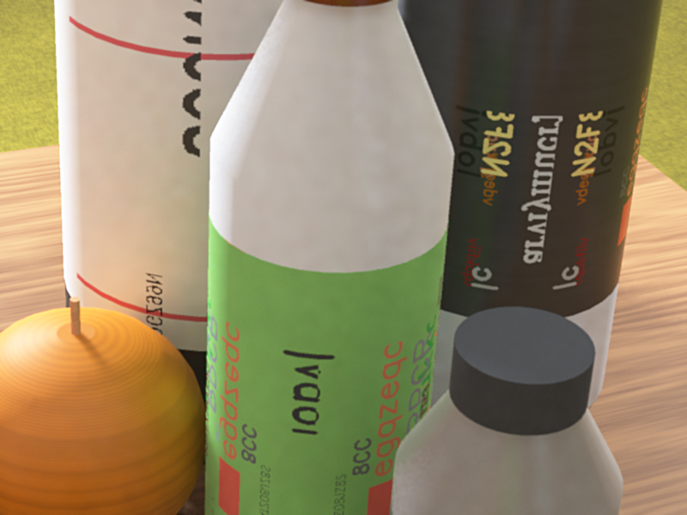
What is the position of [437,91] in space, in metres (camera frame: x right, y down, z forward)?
(0.026, -0.046, 0.476)

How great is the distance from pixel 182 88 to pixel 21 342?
0.077 m

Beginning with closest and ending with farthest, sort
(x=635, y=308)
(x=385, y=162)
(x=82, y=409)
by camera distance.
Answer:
(x=385, y=162), (x=82, y=409), (x=635, y=308)

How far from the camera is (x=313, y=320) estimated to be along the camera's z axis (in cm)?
39.7

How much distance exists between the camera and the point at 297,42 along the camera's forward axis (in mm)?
380

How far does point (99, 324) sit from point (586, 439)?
0.144 m

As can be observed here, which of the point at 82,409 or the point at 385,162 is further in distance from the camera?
the point at 82,409

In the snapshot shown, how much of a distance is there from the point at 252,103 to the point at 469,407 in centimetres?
8.7

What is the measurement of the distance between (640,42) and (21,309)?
226 mm

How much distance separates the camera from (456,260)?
0.496m

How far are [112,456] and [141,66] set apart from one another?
100 millimetres

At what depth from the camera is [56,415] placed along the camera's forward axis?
425mm

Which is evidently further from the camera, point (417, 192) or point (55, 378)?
point (55, 378)

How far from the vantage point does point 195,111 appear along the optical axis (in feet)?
1.454

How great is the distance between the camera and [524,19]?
0.454 m

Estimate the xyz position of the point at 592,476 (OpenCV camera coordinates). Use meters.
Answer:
(0.053, 0.047, 0.364)

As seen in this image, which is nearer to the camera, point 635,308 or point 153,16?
point 153,16

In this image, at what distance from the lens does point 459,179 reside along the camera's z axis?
19.02 inches

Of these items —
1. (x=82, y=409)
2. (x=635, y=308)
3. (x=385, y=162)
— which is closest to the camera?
(x=385, y=162)

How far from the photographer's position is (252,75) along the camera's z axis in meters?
0.391

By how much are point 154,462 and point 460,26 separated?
0.142 m

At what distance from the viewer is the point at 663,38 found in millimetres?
2498

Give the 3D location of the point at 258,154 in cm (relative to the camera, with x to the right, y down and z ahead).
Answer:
(-1.9, -2.3, 38.6)
